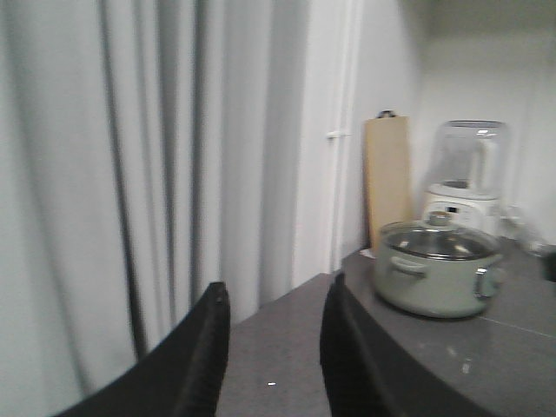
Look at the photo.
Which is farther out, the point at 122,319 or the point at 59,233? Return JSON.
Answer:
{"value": "point at 122,319"}
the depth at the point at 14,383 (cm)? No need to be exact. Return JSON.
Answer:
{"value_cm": 50}
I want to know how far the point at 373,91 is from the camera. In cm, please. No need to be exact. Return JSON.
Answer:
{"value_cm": 114}
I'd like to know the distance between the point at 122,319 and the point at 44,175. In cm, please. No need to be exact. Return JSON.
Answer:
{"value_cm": 25}
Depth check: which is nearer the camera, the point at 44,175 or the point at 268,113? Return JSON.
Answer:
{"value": "point at 44,175"}
